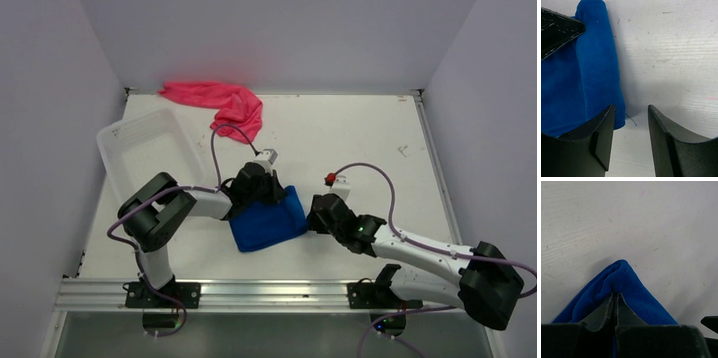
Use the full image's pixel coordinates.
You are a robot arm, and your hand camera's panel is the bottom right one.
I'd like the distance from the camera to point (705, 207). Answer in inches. approximately 12.3 in
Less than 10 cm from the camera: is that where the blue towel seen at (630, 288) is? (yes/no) no
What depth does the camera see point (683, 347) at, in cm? approximately 3.1 cm
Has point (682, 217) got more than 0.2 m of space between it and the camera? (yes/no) yes
